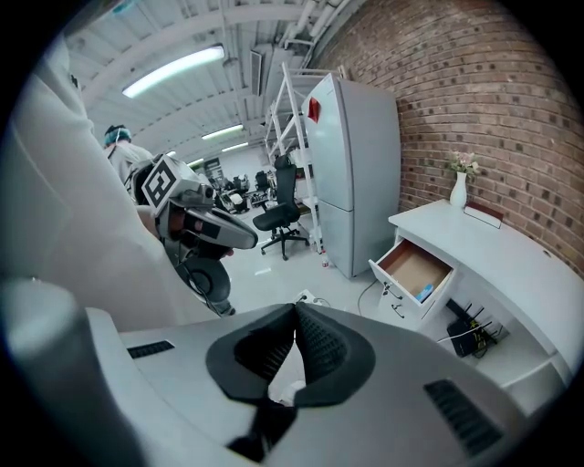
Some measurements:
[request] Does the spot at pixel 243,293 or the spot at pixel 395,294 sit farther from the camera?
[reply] That would be the spot at pixel 243,293.
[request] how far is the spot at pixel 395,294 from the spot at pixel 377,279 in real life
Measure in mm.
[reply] Looks like 785mm.
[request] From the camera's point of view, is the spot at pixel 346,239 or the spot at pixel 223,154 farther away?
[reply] The spot at pixel 223,154 is further.
